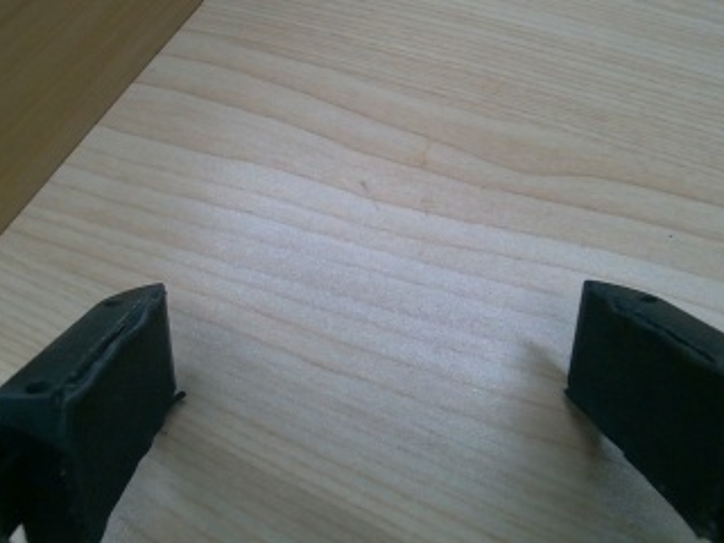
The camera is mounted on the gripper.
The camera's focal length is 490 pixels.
<question>Figure out whether pixel 107,440 or pixel 265,66 is nearer the camera.
[A] pixel 107,440
[B] pixel 265,66</question>
<answer>A</answer>
<question>What depth would a depth sensor at the camera report for pixel 299,335?
[A] 20.6 cm
[B] 10.5 cm</question>
<answer>B</answer>
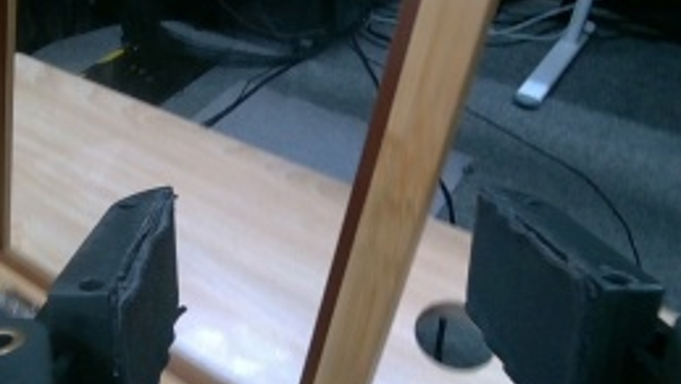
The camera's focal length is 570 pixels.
<question>Figure out whether the desk leg near 574,30 or pixel 379,285 is nearer the camera.
[A] the desk leg near 574,30
[B] pixel 379,285</question>
<answer>B</answer>
<question>What depth would a depth sensor at the camera report for pixel 43,172?
[A] 3.9 cm
[B] 14.0 cm
[C] 26.5 cm
[D] 7.4 cm</question>
<answer>C</answer>
